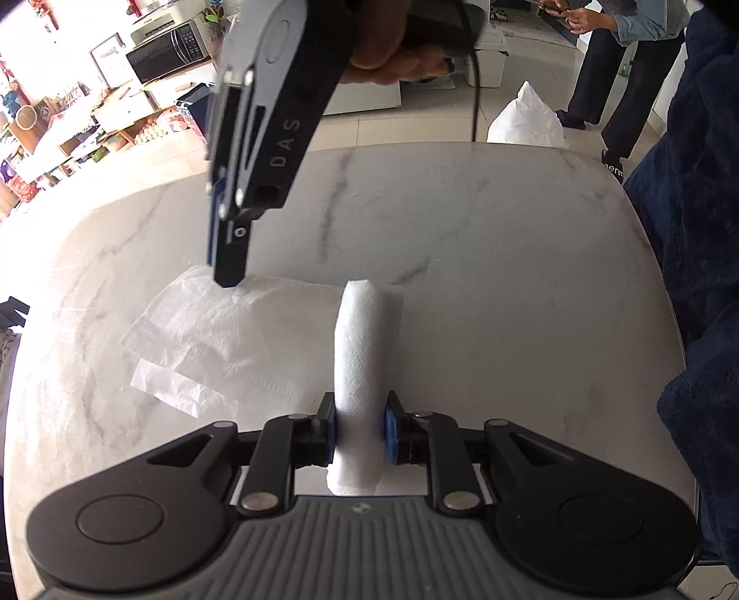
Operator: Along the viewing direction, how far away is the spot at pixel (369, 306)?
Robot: ~12.2 cm
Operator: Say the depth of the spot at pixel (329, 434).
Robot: ~10.6 cm
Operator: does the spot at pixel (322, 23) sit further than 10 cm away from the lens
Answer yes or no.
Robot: no
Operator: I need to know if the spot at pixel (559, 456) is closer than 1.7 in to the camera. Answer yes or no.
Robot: no
